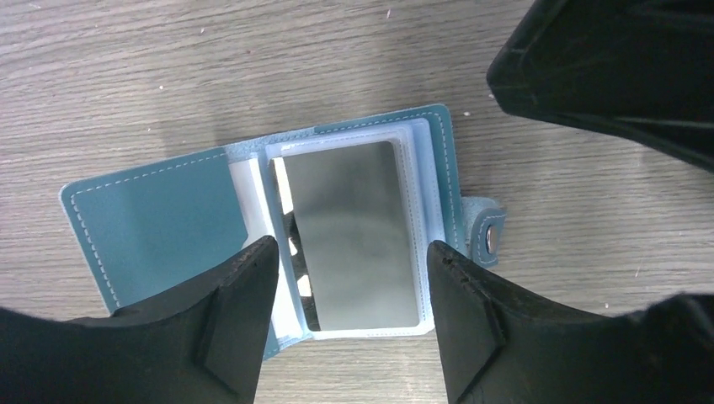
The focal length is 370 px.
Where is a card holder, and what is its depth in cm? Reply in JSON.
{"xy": [343, 188], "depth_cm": 15.1}
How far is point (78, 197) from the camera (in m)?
0.120
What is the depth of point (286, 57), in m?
0.154
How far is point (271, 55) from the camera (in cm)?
15.4
